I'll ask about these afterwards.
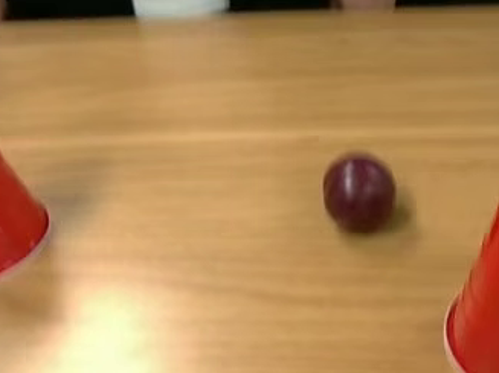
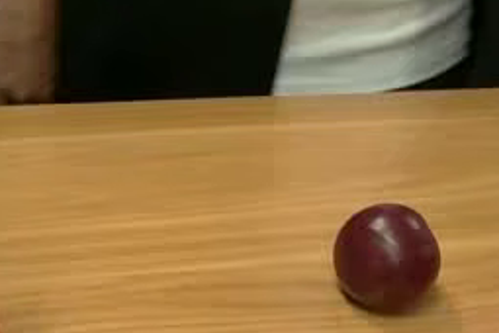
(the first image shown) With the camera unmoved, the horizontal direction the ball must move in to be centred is left.
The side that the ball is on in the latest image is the right.
